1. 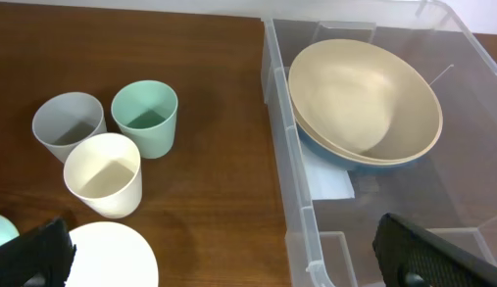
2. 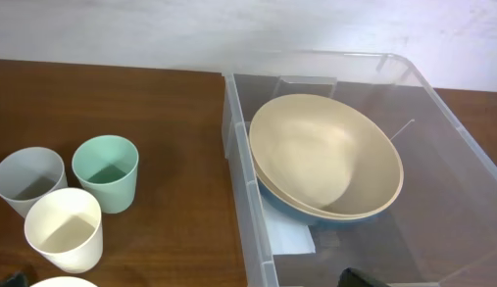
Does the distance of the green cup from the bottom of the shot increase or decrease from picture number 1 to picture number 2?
decrease
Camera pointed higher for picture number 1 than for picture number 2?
no
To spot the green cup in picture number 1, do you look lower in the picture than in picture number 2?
no
